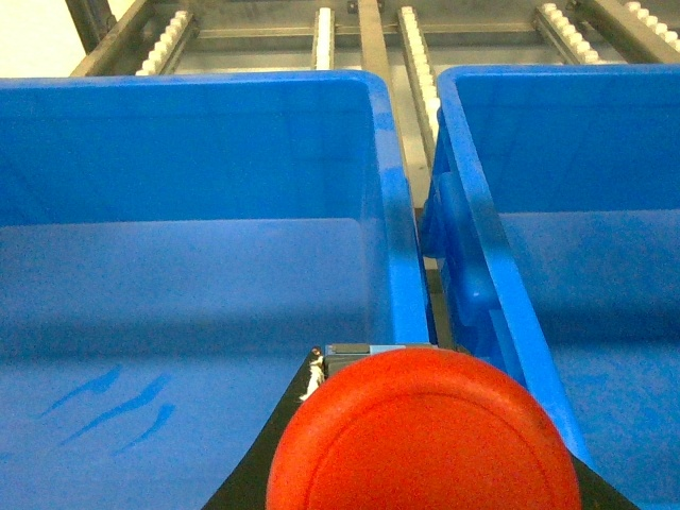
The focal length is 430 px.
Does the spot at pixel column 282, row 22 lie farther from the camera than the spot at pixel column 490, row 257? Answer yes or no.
Yes.
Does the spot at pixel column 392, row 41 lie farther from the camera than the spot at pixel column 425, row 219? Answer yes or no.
Yes.
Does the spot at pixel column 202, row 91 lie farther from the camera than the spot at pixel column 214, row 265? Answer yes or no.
No.
